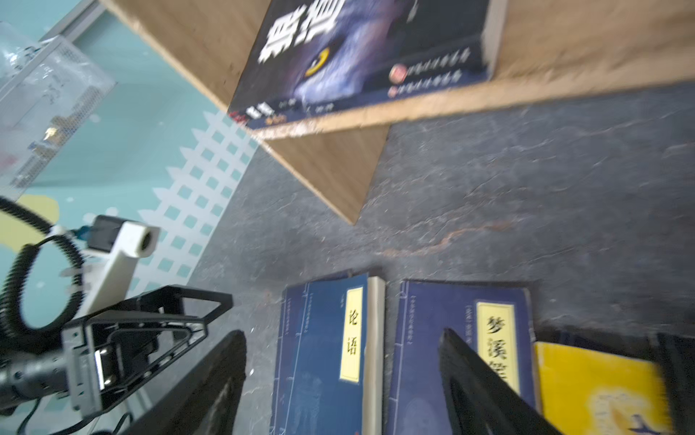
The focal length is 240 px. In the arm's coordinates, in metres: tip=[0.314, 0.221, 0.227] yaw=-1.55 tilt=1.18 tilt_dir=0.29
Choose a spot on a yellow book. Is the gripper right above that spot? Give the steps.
Yellow book: pixel (602, 392)
Where the gripper would land: (454, 378)
Gap right in the picture: about 0.103 m
Gap up in the picture: about -0.012 m
Picture right, in the arm's axes = (cos(yaw), sin(yaw)) = (cos(-1.55), sin(-1.55)) = (0.021, -1.000)
Picture up, in the arm's axes = (-sin(yaw), cos(yaw)) = (1.000, 0.021)
Move = gap right * picture right + gap up * picture up = 0.103 * (0.021, -1.000) + (-0.012) * (1.000, 0.021) = (-0.010, -0.103) m
Goal = tip + move = (0.314, 0.221) + (-0.010, -0.103) = (0.304, 0.118) m
Length of the move = sqrt((-0.010)^2 + (-0.103)^2) = 0.103 m
Lined up (within 0.02 m)? 0.103 >= 0.02, so no
